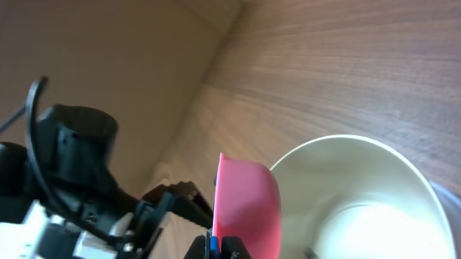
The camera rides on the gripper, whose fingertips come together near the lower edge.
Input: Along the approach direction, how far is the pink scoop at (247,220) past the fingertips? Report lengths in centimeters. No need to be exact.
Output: 2cm
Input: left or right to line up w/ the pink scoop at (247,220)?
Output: right
